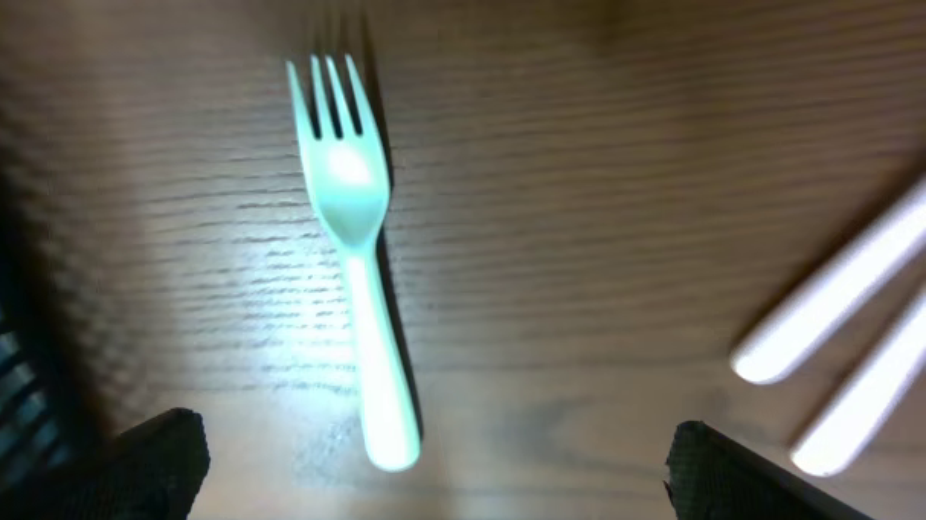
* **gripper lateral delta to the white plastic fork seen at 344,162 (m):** left 0.027
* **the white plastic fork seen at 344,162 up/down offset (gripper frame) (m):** up 0.039
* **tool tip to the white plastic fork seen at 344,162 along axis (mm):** 77
